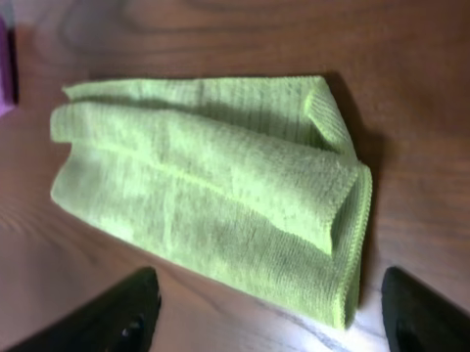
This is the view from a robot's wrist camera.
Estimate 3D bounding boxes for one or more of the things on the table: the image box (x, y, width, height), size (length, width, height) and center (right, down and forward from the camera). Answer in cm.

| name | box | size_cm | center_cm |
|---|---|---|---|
| light green cloth | [51, 76, 320, 253] | [30.0, 13.2, 3.3] | [-5.3, -0.6, 24.2] |

